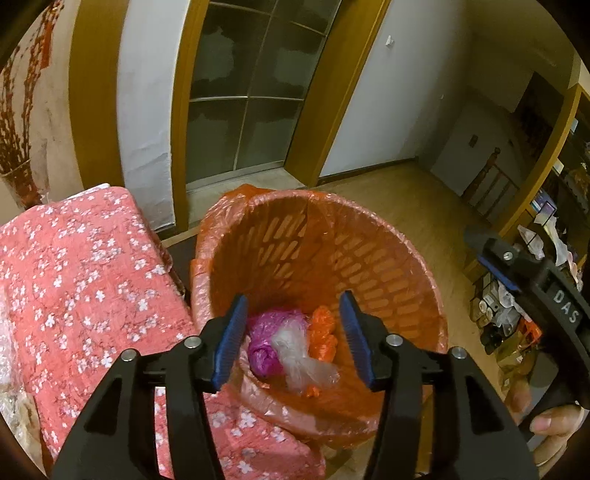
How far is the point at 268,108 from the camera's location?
3.957 feet

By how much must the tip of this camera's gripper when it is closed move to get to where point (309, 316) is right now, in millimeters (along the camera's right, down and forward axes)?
(31, 116, 303)

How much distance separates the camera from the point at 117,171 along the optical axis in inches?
22.84

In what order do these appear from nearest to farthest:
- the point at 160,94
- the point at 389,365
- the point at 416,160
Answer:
the point at 389,365
the point at 160,94
the point at 416,160

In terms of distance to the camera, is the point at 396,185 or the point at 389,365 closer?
the point at 389,365

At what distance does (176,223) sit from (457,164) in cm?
464.8

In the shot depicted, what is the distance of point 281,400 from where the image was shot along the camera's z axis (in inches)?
5.09

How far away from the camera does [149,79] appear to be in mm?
455

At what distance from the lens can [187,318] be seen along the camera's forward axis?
0.157m

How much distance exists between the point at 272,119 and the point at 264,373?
4.515ft

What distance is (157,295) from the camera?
6.26 inches

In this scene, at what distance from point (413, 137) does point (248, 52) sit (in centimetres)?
242.3

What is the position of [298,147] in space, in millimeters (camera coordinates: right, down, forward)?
(32, -653, 1510)

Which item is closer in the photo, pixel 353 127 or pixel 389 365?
pixel 389 365

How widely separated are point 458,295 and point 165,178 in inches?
75.45

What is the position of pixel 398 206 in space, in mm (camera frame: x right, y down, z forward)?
(948, -305, 1909)

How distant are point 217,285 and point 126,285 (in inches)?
3.27

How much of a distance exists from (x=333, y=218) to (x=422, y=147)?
370.4 cm

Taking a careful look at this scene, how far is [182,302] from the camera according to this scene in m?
0.166

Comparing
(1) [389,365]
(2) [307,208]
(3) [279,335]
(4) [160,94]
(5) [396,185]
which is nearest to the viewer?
(1) [389,365]

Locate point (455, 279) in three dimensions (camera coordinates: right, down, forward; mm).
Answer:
(1265, 310, 1441)

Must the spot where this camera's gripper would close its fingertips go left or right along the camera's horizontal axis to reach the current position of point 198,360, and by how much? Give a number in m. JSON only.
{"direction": "left", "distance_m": 0.033}

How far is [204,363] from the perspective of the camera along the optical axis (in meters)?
0.065

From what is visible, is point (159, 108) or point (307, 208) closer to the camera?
point (307, 208)

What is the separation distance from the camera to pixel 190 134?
3.252ft

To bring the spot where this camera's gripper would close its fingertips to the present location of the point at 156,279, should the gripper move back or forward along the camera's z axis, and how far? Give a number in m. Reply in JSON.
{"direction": "forward", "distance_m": 0.038}

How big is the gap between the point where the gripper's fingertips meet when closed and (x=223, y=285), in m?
0.112
